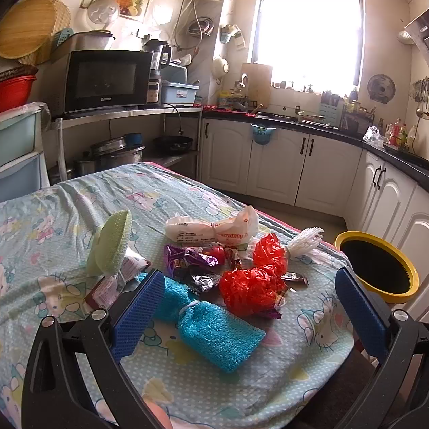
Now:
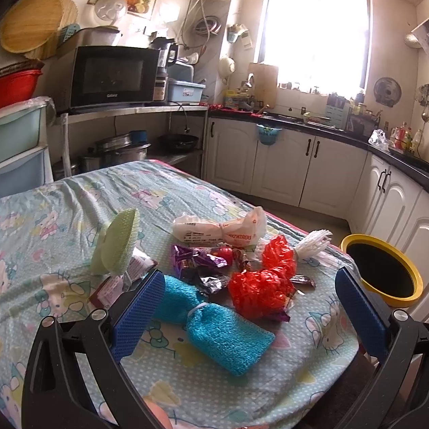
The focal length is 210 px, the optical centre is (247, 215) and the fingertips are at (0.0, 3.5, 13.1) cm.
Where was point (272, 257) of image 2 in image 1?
[262, 255]
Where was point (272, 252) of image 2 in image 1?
[263, 250]
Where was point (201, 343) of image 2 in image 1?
[192, 341]
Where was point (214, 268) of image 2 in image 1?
[206, 267]
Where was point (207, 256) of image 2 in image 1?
[198, 256]
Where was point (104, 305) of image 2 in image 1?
[100, 305]
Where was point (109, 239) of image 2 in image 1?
[103, 240]
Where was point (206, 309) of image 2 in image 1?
[197, 307]
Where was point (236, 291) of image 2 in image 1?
[226, 289]
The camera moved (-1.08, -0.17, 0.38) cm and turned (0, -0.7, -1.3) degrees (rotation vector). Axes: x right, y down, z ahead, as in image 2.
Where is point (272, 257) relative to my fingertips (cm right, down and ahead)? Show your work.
In image 1: (262, 255)
Lens distortion: small
With the camera's turn undone = (262, 255) rotated by (0, 0.7, 1.3) degrees = (264, 255)
Disparity in x = 264 - 272 = -8 px, too small to triangulate
Estimated depth ~ 27.7 cm
Right of the camera ~ 3.4 cm
Down from the camera ~ 5.7 cm
From the fingertips = (right, down, depth) - fingertips = (3.4, 5.7, 27.7) - (0.0, 3.5, 13.1) = (3.4, 2.2, 14.6) cm
Between the fingers? no
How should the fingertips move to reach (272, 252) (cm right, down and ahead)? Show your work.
In image 1: (263, 250)
Lens distortion: small
With the camera's turn undone = (263, 250) rotated by (0, 0.7, 1.3) degrees = (265, 250)
Disparity in x = 265 - 272 = -7 px, too small to triangulate
Estimated depth ~ 28.4 cm
Right of the camera ~ 3.5 cm
Down from the camera ~ 5.1 cm
From the fingertips = (right, down, depth) - fingertips = (3.5, 5.1, 28.4) - (0.0, 3.5, 13.1) = (3.5, 1.6, 15.3) cm
Between the fingers? no
